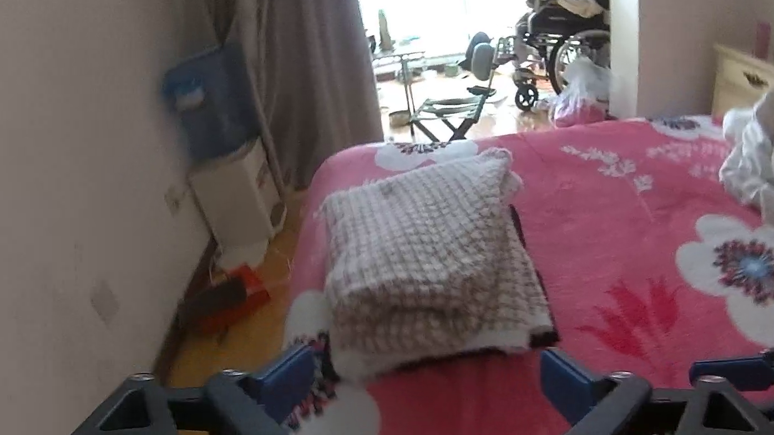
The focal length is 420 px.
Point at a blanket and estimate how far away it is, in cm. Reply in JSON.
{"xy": [429, 273], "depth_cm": 35.1}
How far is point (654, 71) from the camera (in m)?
1.441
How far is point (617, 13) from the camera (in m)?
1.465
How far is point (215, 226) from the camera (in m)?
1.373
